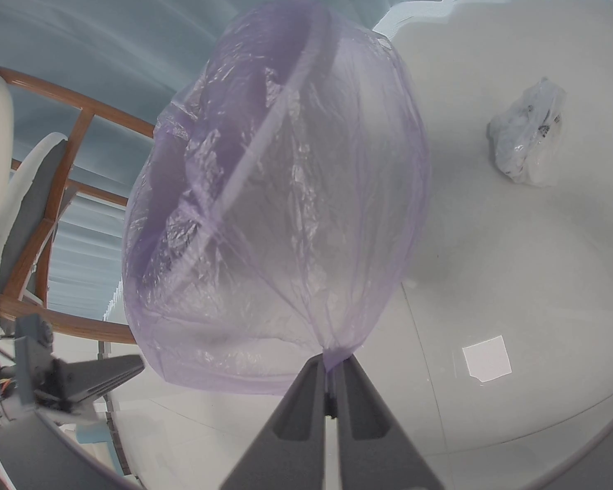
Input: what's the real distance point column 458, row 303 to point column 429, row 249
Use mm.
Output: 75
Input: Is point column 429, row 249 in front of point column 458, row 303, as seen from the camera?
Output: no
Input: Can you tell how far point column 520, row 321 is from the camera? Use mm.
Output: 154
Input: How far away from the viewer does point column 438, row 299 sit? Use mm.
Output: 218
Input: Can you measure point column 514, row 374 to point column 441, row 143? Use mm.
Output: 310
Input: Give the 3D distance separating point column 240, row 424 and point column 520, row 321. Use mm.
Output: 520
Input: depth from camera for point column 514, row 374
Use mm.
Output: 142
